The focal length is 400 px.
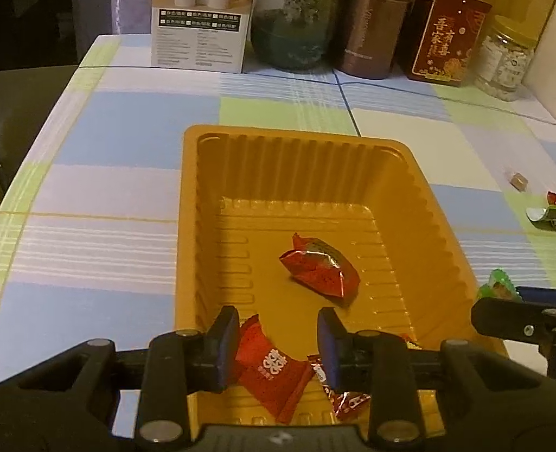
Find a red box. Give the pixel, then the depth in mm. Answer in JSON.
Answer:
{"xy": [448, 37], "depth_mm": 563}

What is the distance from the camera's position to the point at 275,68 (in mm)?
575

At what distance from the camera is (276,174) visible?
372 mm

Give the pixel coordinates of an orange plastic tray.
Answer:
[204, 199]

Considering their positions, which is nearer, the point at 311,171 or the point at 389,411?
the point at 389,411

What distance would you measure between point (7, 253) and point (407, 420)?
347 millimetres

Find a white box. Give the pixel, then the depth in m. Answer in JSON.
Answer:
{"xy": [204, 7], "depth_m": 0.468}

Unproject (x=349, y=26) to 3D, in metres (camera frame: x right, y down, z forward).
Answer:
(0.108, -0.302, 0.555)

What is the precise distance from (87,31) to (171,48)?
12.22 inches

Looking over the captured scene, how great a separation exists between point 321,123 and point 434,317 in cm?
29.2

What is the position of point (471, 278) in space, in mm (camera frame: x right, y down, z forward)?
(145, 40, 278)

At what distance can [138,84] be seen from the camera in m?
0.50

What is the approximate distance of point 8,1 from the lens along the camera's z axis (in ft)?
1.81

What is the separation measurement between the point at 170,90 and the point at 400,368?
1.609 ft

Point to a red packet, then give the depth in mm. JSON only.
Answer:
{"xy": [315, 267], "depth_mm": 308}

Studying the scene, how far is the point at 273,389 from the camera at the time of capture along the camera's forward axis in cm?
24.4

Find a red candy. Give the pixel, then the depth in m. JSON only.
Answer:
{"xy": [272, 365], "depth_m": 0.246}

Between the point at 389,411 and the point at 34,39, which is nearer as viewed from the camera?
the point at 389,411

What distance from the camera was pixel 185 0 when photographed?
0.46 metres

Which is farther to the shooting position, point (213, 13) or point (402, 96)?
point (402, 96)

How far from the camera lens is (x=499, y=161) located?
19.81 inches

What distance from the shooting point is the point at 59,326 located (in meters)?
0.27
